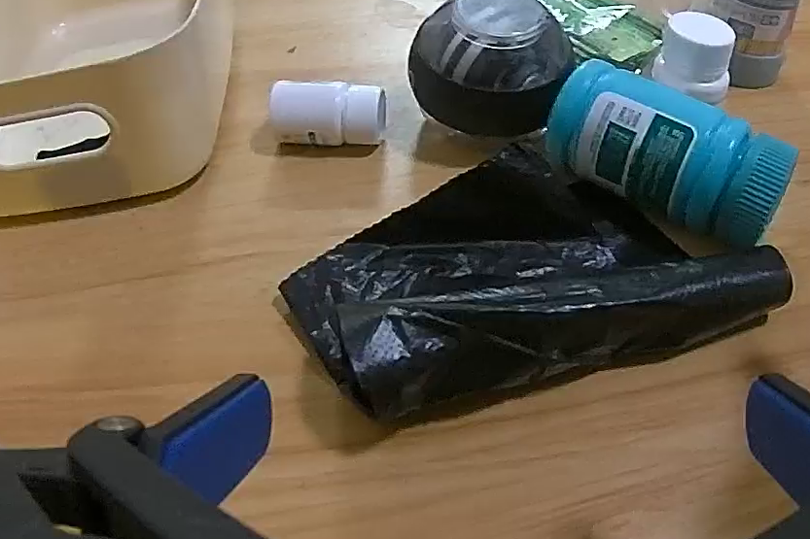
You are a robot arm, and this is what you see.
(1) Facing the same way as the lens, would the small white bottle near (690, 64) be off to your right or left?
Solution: Right.
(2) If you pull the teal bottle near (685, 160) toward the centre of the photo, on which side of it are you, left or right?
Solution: Left.
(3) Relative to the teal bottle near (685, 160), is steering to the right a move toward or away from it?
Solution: Toward.
